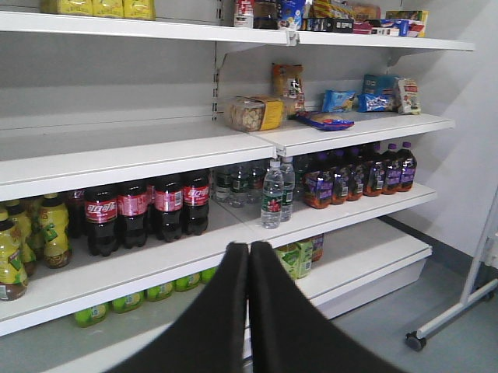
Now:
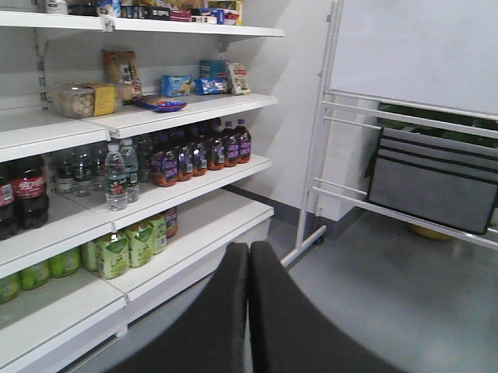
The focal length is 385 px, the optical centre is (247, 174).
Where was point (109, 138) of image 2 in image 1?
[275, 156]
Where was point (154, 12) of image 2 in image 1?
[338, 25]
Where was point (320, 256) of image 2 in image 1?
[488, 315]
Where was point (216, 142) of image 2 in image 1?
[376, 166]
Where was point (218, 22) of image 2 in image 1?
[400, 35]
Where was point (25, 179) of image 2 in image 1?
[193, 187]
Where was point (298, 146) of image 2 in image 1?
[472, 178]
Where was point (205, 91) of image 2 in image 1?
[368, 108]
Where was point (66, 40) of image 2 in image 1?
[242, 53]
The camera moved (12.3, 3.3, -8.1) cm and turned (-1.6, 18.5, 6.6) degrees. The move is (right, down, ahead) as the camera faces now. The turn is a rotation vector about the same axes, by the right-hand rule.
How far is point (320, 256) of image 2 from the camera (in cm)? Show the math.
In image 1: (488, 315)
Lens distortion: small
With the camera's turn undone = (488, 315) rotated by (1.6, -18.5, -6.6) degrees = (350, 267)
Disparity in x = 350 - 320 = 30 px
Pixels from centre = 350 - 247 = 103 px
Depth = (focal length × move right - pixels from centre × move ahead) / disparity = (385 × 12.3 - 103 × (-8.1)) / 30 = (4735.5 - (-834.3)) / 30 = 5569.8 / 30 = 185.7 cm
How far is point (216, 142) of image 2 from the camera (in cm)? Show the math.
In image 1: (376, 166)
Lens distortion: small
With the camera's turn undone = (376, 166) rotated by (1.6, -18.5, -6.6) degrees = (245, 149)
Disparity in x = 245 - 216 = 29 px
Pixels from centre = 245 - 247 = -2 px
Depth = (focal length × move right - pixels from centre × move ahead) / disparity = (385 × 12.3 - (-2) × (-8.1)) / 29 = (4735.5 - 16.2) / 29 = 4719.3 / 29 = 162.7 cm
